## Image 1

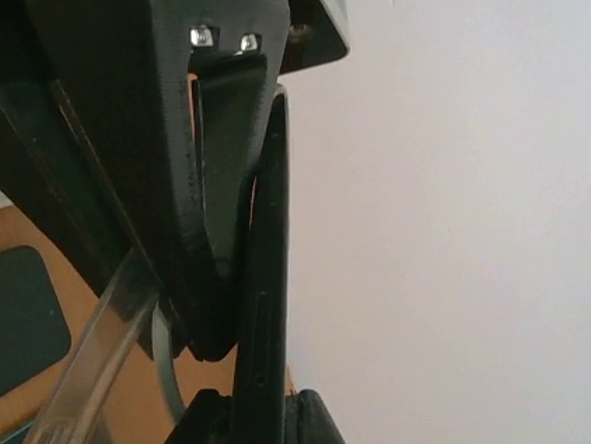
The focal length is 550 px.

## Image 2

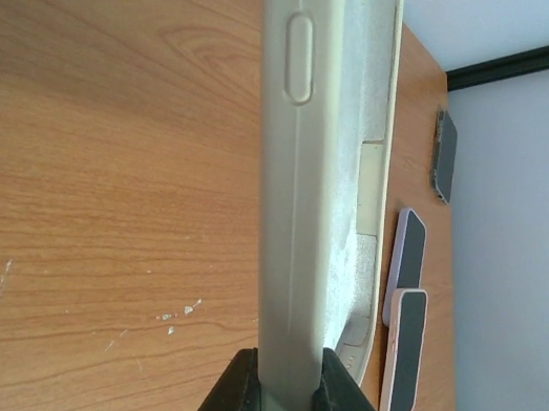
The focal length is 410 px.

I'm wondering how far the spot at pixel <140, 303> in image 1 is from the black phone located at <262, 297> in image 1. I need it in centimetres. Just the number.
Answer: 2.6
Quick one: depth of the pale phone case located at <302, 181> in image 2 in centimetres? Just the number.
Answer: 6.8
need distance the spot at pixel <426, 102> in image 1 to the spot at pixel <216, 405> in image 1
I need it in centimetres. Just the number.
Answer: 45.7
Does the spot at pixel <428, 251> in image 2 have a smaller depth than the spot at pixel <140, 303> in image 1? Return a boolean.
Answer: false
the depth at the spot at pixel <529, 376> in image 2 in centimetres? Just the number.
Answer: 64.6
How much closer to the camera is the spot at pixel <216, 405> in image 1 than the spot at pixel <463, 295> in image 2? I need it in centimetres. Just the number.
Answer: 63.9
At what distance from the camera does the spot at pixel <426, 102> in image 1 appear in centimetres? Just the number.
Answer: 49.9
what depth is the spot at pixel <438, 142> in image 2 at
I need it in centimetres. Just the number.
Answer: 64.6
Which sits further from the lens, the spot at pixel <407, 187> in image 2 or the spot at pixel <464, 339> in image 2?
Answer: spot at pixel <464, 339> in image 2
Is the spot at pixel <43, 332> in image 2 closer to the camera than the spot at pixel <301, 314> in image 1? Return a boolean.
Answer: true
